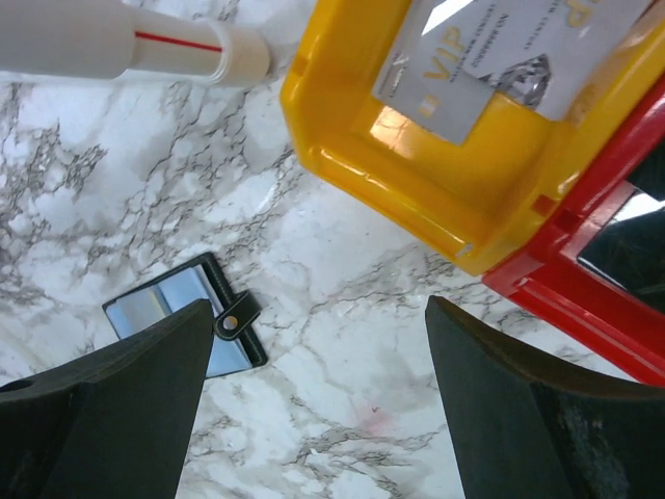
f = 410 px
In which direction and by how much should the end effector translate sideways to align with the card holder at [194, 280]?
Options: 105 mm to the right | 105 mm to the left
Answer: 105 mm to the left
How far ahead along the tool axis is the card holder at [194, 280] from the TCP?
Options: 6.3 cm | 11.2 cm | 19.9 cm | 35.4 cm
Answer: 11.2 cm
